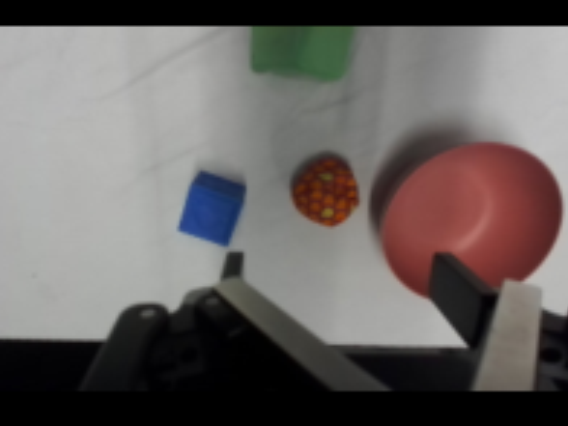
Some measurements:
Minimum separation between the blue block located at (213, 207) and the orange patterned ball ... 5.3 centimeters
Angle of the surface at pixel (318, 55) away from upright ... 60 degrees
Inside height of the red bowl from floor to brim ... 5.6 centimeters
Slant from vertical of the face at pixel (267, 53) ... 50 degrees
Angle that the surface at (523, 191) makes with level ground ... 61 degrees
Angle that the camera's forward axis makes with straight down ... 20 degrees
